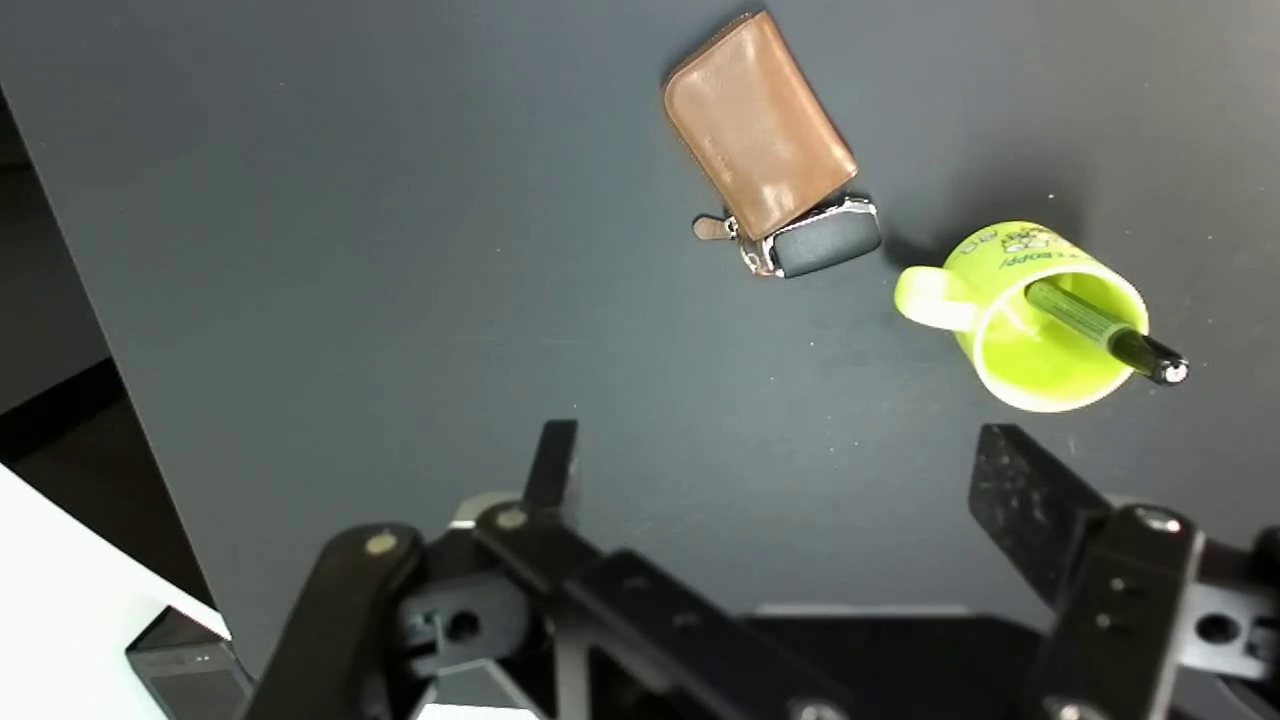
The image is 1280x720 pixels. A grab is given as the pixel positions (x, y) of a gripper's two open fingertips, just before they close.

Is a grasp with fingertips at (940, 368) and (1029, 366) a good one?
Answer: No

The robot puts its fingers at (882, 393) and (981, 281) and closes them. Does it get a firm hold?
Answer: No

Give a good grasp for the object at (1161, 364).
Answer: [[942, 349], [1049, 227]]

